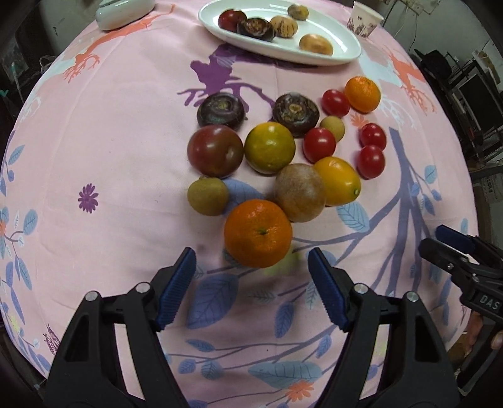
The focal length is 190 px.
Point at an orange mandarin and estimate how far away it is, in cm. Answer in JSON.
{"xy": [258, 233], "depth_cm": 11.2}
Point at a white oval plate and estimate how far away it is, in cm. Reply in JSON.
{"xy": [342, 47], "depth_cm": 21.9}
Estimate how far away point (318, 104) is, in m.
0.184
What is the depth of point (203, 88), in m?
0.171
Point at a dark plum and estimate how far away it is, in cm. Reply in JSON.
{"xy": [215, 150], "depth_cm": 12.3}
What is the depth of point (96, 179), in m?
0.134
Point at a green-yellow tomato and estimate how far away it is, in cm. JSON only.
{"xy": [270, 147], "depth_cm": 12.8}
